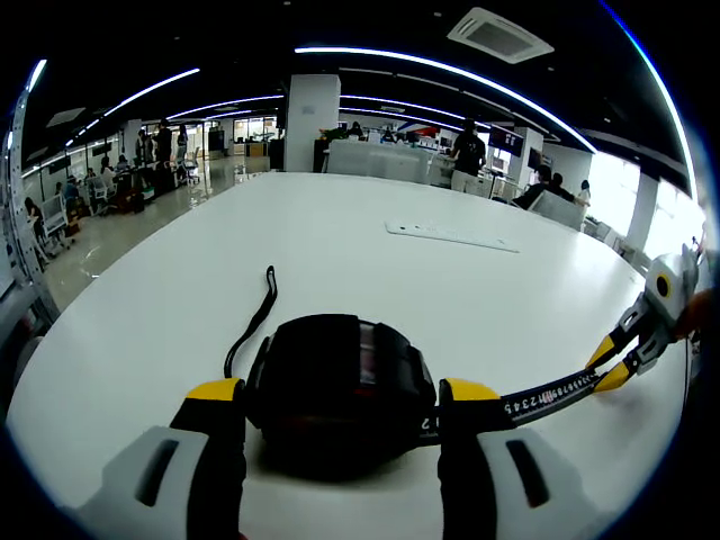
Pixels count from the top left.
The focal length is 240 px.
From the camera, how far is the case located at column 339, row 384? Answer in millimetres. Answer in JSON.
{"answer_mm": 69}
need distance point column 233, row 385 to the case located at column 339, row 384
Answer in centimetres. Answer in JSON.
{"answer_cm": 5.3}
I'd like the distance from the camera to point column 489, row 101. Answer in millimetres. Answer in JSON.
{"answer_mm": 3695}
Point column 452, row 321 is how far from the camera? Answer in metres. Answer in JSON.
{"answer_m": 0.220}
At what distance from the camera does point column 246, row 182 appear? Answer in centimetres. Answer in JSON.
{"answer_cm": 70.1}
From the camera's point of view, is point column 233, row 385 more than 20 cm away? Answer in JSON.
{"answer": false}
